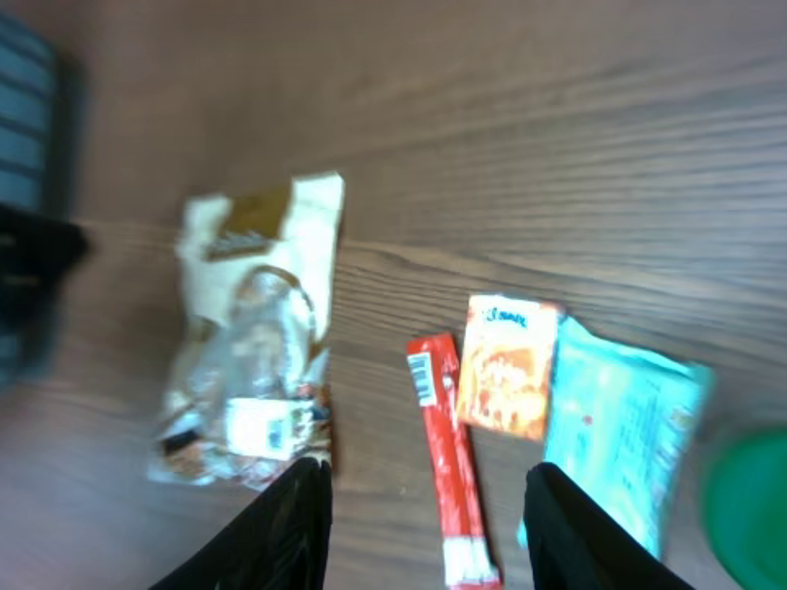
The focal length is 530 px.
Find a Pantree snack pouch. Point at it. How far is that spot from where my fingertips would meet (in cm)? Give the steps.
Where the fingertips would meet: pixel (430, 488), depth ≈ 9.5 cm
Pantree snack pouch: pixel (510, 325), depth ≈ 30.9 cm
Forward = object depth - fingertip depth = 30.9 - 9.5 = 21.4 cm
Right of the fingertips ≈ 4.6 cm
Down from the fingertips ≈ -1.6 cm
Distance = √(forward² + right² + down²) = √(21.4² + 4.6² + (-1.6)²) = 21.9 cm
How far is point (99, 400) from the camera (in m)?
0.508
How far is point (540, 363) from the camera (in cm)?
30.2
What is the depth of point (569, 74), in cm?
32.6
